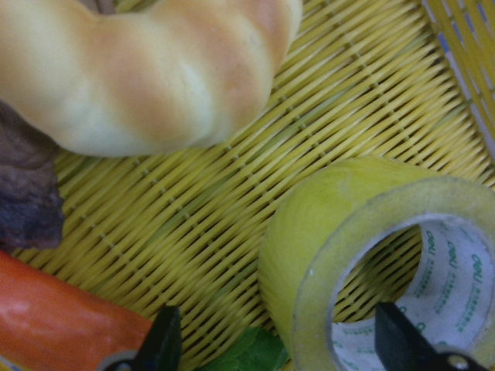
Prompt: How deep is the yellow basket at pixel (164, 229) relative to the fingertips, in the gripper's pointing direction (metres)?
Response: 0.014 m

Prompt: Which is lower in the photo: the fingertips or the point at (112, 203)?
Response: the fingertips

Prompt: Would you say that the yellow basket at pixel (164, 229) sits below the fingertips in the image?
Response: no

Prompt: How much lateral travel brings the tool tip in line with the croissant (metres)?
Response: 0.036 m to the left

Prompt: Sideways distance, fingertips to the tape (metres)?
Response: 0.031 m to the right

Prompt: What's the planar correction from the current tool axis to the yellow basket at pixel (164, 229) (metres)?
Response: 0.052 m to the left; 0.035 m up

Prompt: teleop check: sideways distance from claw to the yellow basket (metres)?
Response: 0.052 m to the left

